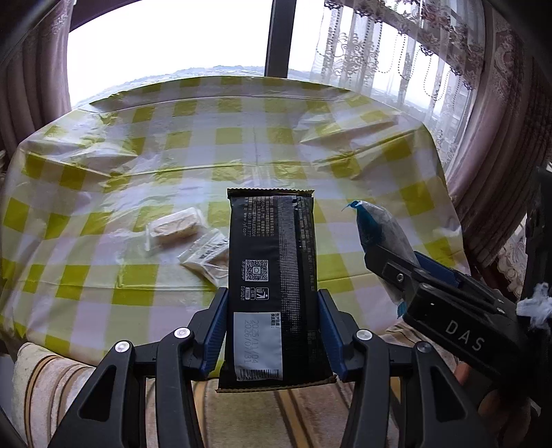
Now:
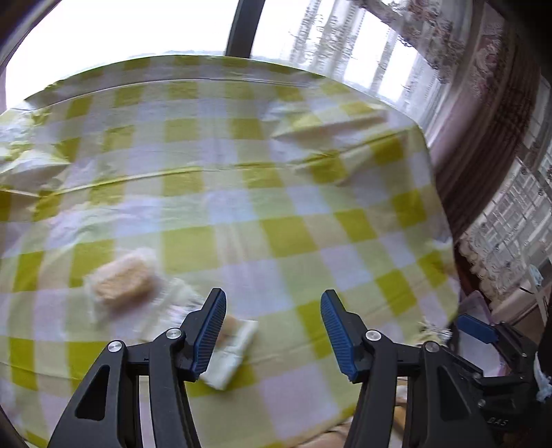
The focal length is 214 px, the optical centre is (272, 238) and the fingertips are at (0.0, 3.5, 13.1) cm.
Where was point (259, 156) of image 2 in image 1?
[290, 156]
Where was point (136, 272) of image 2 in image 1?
[186, 221]
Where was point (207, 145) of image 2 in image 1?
[248, 147]
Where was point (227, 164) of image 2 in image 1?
[263, 161]
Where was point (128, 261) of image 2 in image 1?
[181, 214]
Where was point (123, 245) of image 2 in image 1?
[179, 207]
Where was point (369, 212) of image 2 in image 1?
[379, 200]
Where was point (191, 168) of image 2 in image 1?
[235, 163]
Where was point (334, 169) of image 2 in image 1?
[350, 166]
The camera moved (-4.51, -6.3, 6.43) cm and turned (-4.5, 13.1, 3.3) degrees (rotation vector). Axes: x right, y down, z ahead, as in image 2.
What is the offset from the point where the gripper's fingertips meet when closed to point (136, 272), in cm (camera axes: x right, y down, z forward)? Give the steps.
In image 1: (186, 221)
Lens distortion: too large to triangulate
Depth ~ 16.0 cm
Right of the camera ~ -12.1 cm
Down from the camera ~ 3.1 cm
From the fingertips = (right, down, depth) - fingertips = (-12.1, 3.1, 16.0) - (0.0, 3.5, 13.1) = (-12.1, -0.4, 2.9) cm
If I closed now, would that point be between the fingertips? no
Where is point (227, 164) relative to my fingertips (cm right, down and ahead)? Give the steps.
In image 1: (263, 161)
Lens distortion: small
Without the rotation = (263, 161) rotated by (4.5, -13.1, -3.3) degrees = (206, 140)
Disparity in y = 140 - 164 = -24 px
Pixels from centre = 140 - 238 = -98 px
Depth = (focal length * move down - pixels from centre * move ahead) / disparity = (214 * (-6.3) - (-98) * 6.43) / (-24) = (-1348.2 - (-630.14)) / (-24) = -718.06 / (-24) = 29.9 cm
Right of the camera ~ -6.7 cm
Down from the camera ~ -11.0 cm
From the fingertips = (right, down, depth) - fingertips = (-6.7, -11.0, 29.9) - (0.0, 3.5, 13.1) = (-6.7, -14.5, 16.8) cm
If I closed now, would that point be between the fingertips? no
